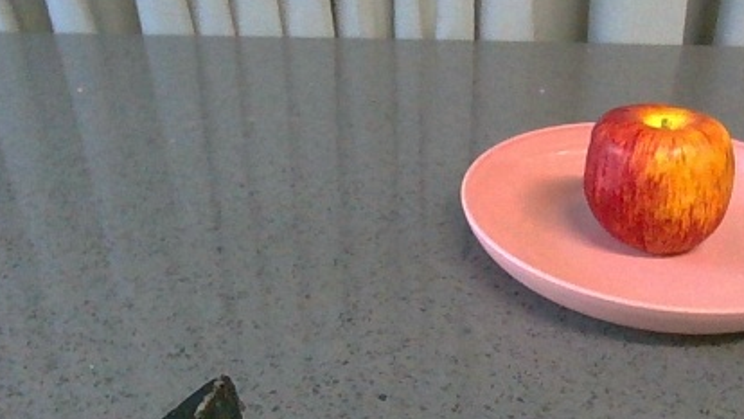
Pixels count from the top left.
the apple distance to camera - 12.5 inches
the apple side relative to gripper (left/right) - right
